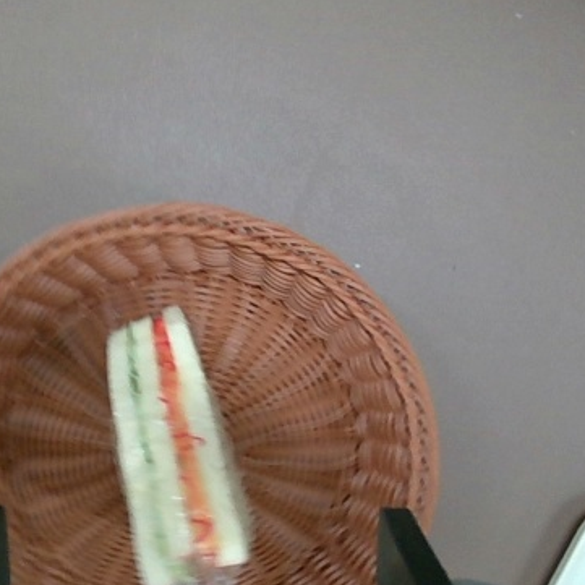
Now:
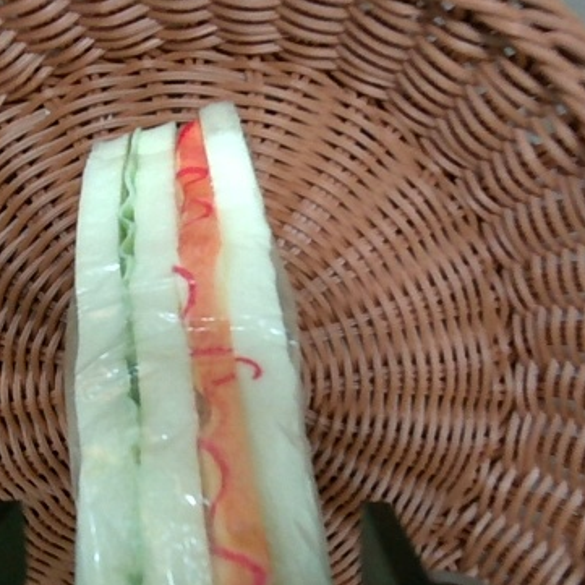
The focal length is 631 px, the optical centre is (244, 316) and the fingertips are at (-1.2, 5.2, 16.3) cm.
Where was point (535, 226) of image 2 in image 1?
[344, 343]
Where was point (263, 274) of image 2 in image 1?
[201, 396]
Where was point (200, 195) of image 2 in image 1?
[167, 358]
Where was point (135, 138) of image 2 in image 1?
[131, 328]
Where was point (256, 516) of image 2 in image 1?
[205, 503]
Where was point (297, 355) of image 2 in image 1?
[221, 432]
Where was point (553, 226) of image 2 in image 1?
[351, 343]
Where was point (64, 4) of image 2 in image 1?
[86, 267]
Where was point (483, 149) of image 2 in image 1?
[311, 308]
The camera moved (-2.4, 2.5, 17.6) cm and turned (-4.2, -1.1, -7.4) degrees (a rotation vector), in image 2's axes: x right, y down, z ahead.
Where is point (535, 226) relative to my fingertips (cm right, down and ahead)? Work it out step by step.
Same point in image 1: (344, 343)
Lens distortion: small
With the camera's turn undone = (344, 343) rotated by (4.2, 1.1, 7.4) degrees = (355, 310)
Disparity in x = 355 − 535 = -180 px
Pixels from centre = 355 − 244 = 111 px
Depth = (focal length × move right − pixels from centre × move ahead) / disparity = (631 × (-2.4) − 111 × 17.6) / (-180) = (-1514.4 − 1953.6) / (-180) = -3468 / (-180) = 19.3 cm
Right of the camera = (x − centre x) × depth / focal length = (535 − 244) × 19.3 / 631 = 8.9 cm
Down from the camera = (y − centre y) × depth / focal length = (226 − 316) × 19.3 / 631 = -2.8 cm
Offset = (right, down, depth) − fingertips = (8.9, -2.8, 19.3) − (-1.2, 5.2, 16.3) = (10.1, -8.0, 3.0) cm
Between the fingers? no
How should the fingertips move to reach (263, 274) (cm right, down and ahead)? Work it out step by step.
Same point in image 1: (201, 396)
Lens distortion: small
With the camera's turn undone = (201, 396) rotated by (4.2, 1.1, 7.4) degrees = (206, 344)
Disparity in y = 344 − 274 = 70 px
Pixels from centre = 344 − 316 = 28 px
Depth = (focal length × move down − pixels from centre × move ahead) / disparity = (631 × 2.5 − 28 × 17.6) / 70 = (1577.5 − 492.8) / 70 = 1084.7 / 70 = 15.5 cm
Right of the camera = (x − centre x) × depth / focal length = (263 − 244) × 15.5 / 631 = 0.5 cm
Down from the camera = (y − centre y) × depth / focal length = (274 − 316) × 15.5 / 631 = -1.0 cm
Offset = (right, down, depth) − fingertips = (0.5, -1.0, 15.5) − (-1.2, 5.2, 16.3) = (1.7, -6.2, -0.8) cm
Between the fingers? no
